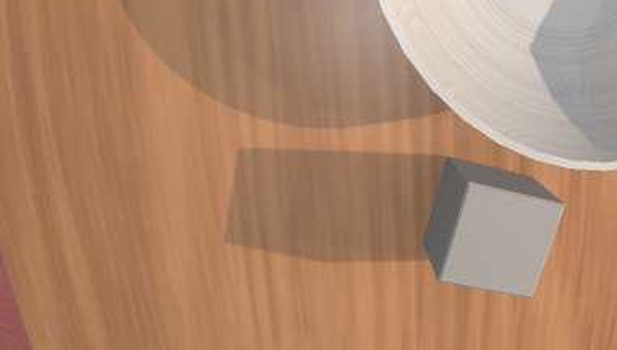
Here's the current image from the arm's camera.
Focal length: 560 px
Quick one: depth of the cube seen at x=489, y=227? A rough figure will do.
Estimated at 19 centimetres.
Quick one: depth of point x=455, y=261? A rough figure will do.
Estimated at 20 centimetres.
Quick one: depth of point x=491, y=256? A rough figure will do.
Estimated at 20 centimetres.
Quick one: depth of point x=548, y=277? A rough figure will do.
Estimated at 24 centimetres.
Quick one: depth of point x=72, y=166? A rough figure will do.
Estimated at 23 centimetres.
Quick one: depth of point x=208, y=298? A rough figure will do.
Estimated at 25 centimetres.
